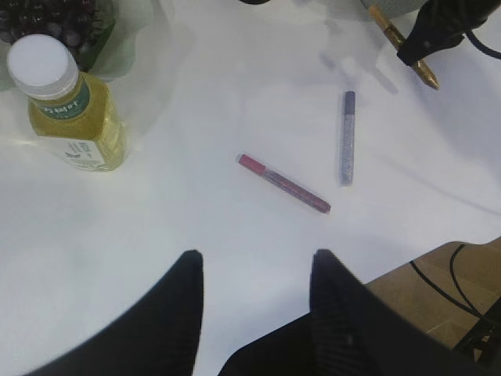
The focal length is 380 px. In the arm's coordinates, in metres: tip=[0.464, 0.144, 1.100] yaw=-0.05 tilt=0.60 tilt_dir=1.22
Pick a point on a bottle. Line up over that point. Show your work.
Bottle: at (73, 117)
Going straight down, the gripper lands at: (196, 259)
Error right in the image ≈ -0.108 m
Error up in the image ≈ 0.113 m
Image right, in the arm's axes = (cos(yaw), sin(yaw)) = (cos(-0.05), sin(-0.05)) = (0.999, -0.050)
Image up, in the arm's axes = (-sin(yaw), cos(yaw)) = (0.050, 0.999)
Move = error right × image right + error up × image up = -0.108 × (0.999, -0.050) + 0.113 × (0.050, 0.999) = (-0.102, 0.118) m
New position = tip + move = (0.464, 0.144) + (-0.102, 0.118) = (0.362, 0.262) m
Distance to move = √((-0.102)² + 0.118²) = 0.156 m
Lined up before the move (within 0.02 m)? 0.156 ≥ 0.02, so no
